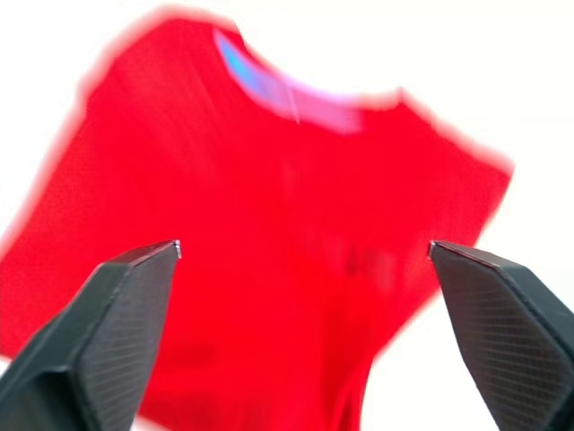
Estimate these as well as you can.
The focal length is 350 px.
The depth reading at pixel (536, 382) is 6.0 cm.
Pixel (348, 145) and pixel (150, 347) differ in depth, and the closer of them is pixel (150, 347).
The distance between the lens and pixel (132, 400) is 6.9 cm.
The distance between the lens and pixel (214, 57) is 21.1 cm.
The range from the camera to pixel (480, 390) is 7.8 cm.
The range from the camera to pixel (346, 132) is 20.1 cm.
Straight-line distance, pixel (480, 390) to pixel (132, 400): 7.4 cm.
